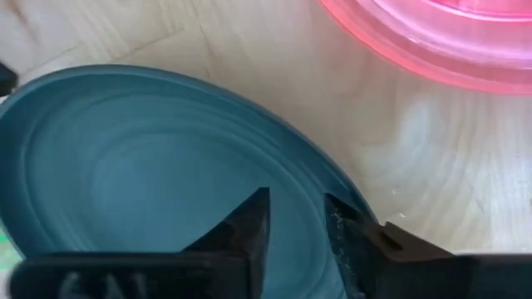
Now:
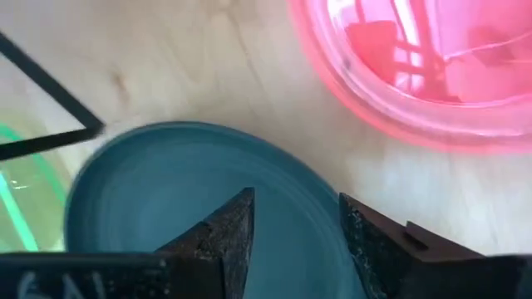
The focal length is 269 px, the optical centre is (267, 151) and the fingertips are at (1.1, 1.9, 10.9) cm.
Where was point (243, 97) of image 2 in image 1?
[196, 25]
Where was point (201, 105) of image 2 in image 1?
[139, 40]
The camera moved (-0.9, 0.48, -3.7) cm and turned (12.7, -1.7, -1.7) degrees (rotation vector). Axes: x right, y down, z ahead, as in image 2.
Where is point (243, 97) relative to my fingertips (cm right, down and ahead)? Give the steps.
Match in image 1: (196, 25)
Lens distortion: small
Without the rotation = (196, 25) rotated by (-12.7, 1.7, 1.7) degrees = (212, 91)
Parallax in x = 212 - 243 = -31 px
Pixels from centre = 212 - 267 = -55 px
Depth = (focal length · move right - pixels from centre · move ahead) / parallax = (269 · (-0.9) - (-55) · (-3.7)) / (-31) = (-242.1 - 203.5) / (-31) = -445.6 / (-31) = 14.4 cm
Right of the camera = (x - centre x) · depth / focal length = (243 - 267) · 14.4 / 269 = -1.3 cm
Down from the camera = (y - centre y) · depth / focal length = (97 - 151) · 14.4 / 269 = -2.9 cm
Offset = (right, down, depth) - fingertips = (-1.3, -2.9, 14.4) - (1.1, 1.9, 10.9) = (-2.4, -4.8, 3.5) cm
Would the fingertips close on that exact spot? no
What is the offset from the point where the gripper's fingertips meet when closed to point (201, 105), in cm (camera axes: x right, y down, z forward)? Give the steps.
Match in image 1: (139, 40)
Lens distortion: small
Without the rotation = (139, 40) rotated by (-12.7, 1.7, 1.7) degrees = (159, 103)
Parallax in x = 159 - 201 = -42 px
Pixels from centre = 159 - 267 = -108 px
Depth = (focal length · move right - pixels from centre · move ahead) / parallax = (269 · (-0.9) - (-108) · (-3.7)) / (-42) = (-242.1 - 399.6) / (-42) = -641.7 / (-42) = 15.3 cm
Right of the camera = (x - centre x) · depth / focal length = (201 - 267) · 15.3 / 269 = -3.8 cm
Down from the camera = (y - centre y) · depth / focal length = (105 - 151) · 15.3 / 269 = -2.6 cm
Offset = (right, down, depth) - fingertips = (-3.8, -2.6, 15.3) - (1.1, 1.9, 10.9) = (-4.9, -4.5, 4.4) cm
Would the fingertips close on that exact spot? no
